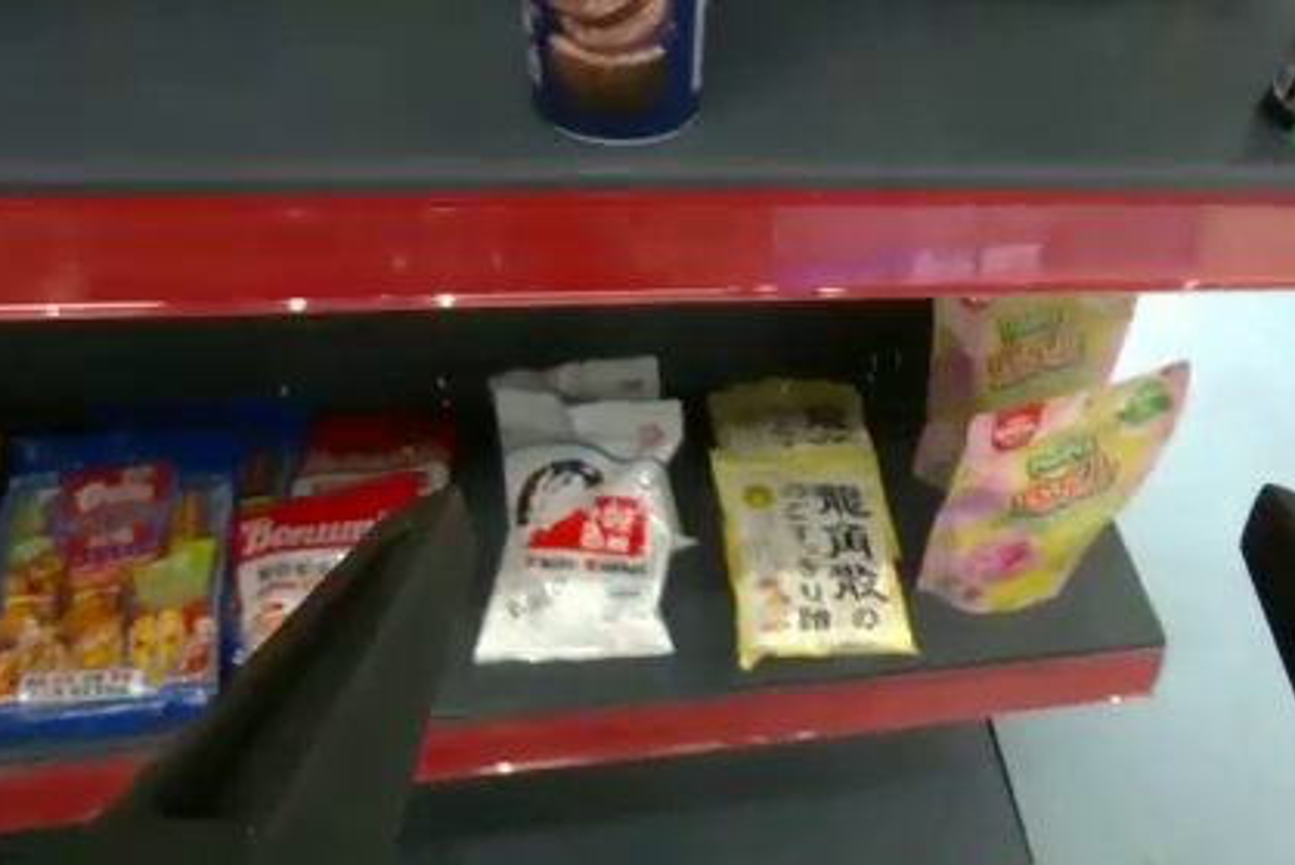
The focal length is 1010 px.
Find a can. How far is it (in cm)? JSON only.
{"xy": [614, 48], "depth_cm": 34.7}
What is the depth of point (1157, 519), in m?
1.52
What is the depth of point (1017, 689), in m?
0.80
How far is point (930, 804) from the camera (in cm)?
107.4
